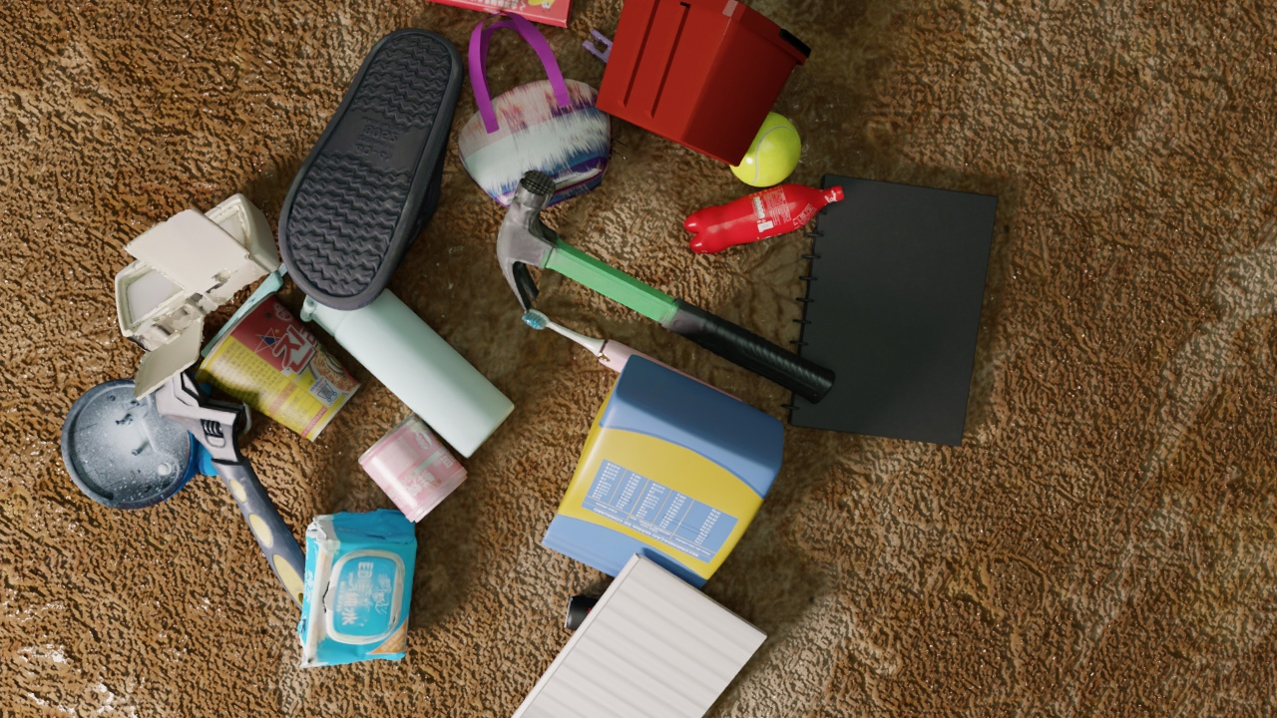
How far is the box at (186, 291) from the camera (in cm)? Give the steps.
Endpoints: (121, 330), (269, 227)
Actual size ≈ 15.0 cm
Size in pixels = sqrt((269 - 121)^2 + (330 - 227)^2) = 180 px
Focal length ≈ 920 px
Depth = focal length * actual size / size in pixels = 920 * 15.0 / 180 = 76.7 cm
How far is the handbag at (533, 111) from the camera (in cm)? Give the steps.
Endpoints: (506, 16), (506, 206)
Actual size ≈ 16.9 cm
Size in pixels = 206 - 16 = 190 px
Depth = focal length * actual size / size in pixels = 920 * 16.9 / 190 = 81.8 cm
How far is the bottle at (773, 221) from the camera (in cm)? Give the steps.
Endpoints: (687, 230), (841, 186)
Actual size ≈ 14.4 cm
Size in pixels = sqrt((841 - 687)^2 + (230 - 186)^2) = 160 px
Depth = focal length * actual size / size in pixels = 920 * 14.4 / 160 = 82.8 cm
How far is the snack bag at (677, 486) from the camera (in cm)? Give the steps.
Endpoints: (699, 381), (609, 574)
Actual size ≈ 19.1 cm
Size in pixels = sqrt((699 - 609)^2 + (574 - 381)^2) = 213 px
Depth = focal length * actual size / size in pixels = 920 * 19.1 / 213 = 82.5 cm
